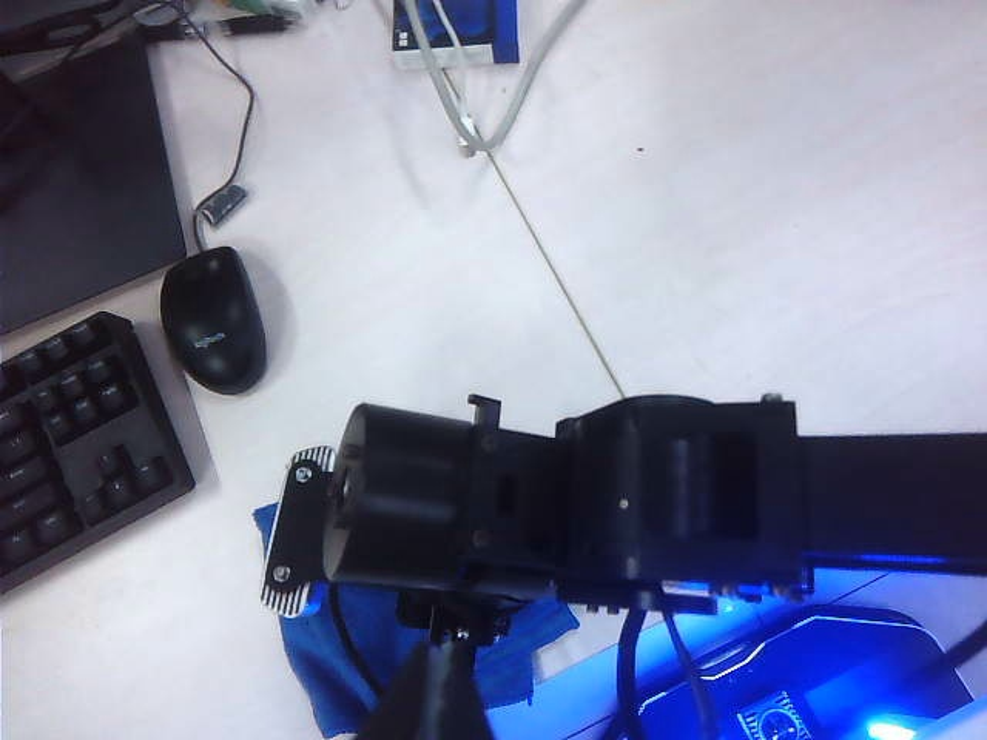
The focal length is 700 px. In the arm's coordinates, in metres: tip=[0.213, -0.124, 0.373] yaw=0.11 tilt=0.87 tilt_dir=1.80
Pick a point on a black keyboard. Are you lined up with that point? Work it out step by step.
Black keyboard: pixel (90, 454)
Where the gripper would land if lowered straight down: (565, 641)
Offset right in the picture ≈ -0.303 m
Offset up in the picture ≈ 0.108 m
Picture right, in the arm's axes = (cos(yaw), sin(yaw)) = (cos(0.11), sin(0.11)) = (0.994, 0.110)
Picture up, in the arm's axes = (-sin(yaw), cos(yaw)) = (-0.110, 0.994)
Move = offset right × picture right + offset up × picture up = -0.303 × (0.994, 0.110) + 0.108 × (-0.110, 0.994) = (-0.313, 0.074) m
Goal = tip + move = (0.213, -0.124) + (-0.313, 0.074) = (-0.100, -0.050) m
Distance to move = √((-0.313)² + 0.074²) = 0.322 m
Lined up (within 0.02 m)? 0.322 ≥ 0.02, so no
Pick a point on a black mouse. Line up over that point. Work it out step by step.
Black mouse: pixel (210, 316)
Where the gripper would land if lowered straight down: (565, 641)
Offset right in the picture ≈ -0.233 m
Offset up in the picture ≈ 0.199 m
Picture right, in the arm's axes = (cos(yaw), sin(yaw)) = (cos(0.11), sin(0.11)) = (0.994, 0.110)
Picture up, in the arm's axes = (-sin(yaw), cos(yaw)) = (-0.110, 0.994)
Move = offset right × picture right + offset up × picture up = -0.233 × (0.994, 0.110) + 0.199 × (-0.110, 0.994) = (-0.253, 0.172) m
Goal = tip + move = (0.213, -0.124) + (-0.253, 0.172) = (-0.040, 0.048) m
Distance to move = √((-0.253)² + 0.172²) = 0.306 m
Lined up before the move (within 0.02 m)? 0.306 ≥ 0.02, so no
